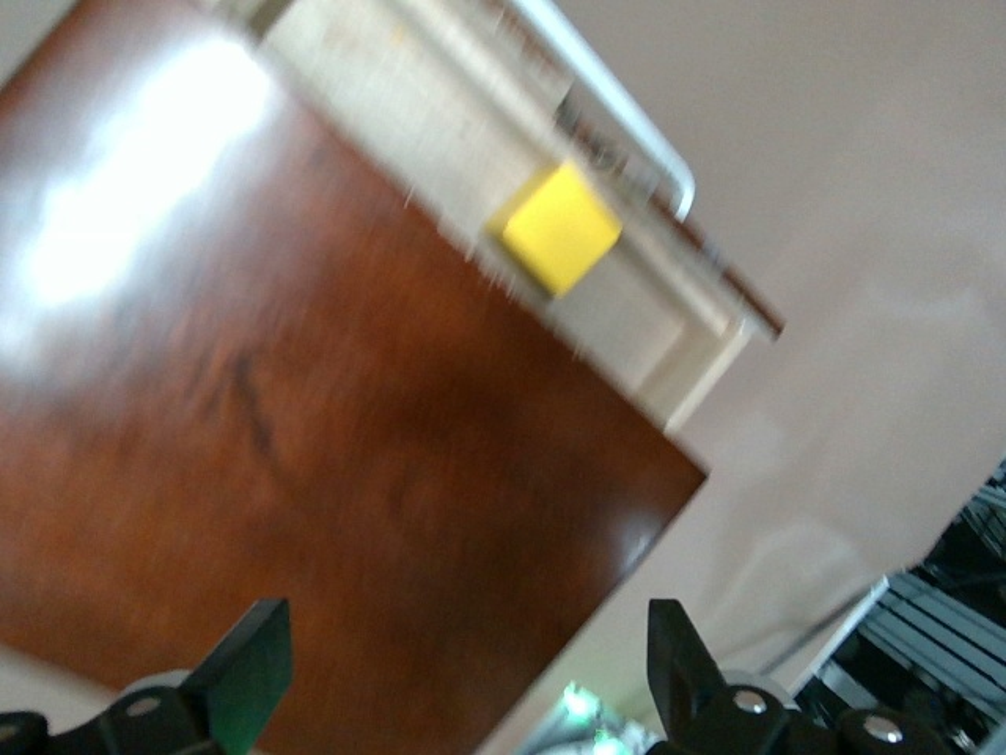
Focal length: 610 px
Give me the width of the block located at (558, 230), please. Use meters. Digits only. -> 0.05
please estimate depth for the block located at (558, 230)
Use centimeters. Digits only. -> 33
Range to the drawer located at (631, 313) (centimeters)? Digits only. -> 40
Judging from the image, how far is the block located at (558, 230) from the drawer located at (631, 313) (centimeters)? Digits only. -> 10
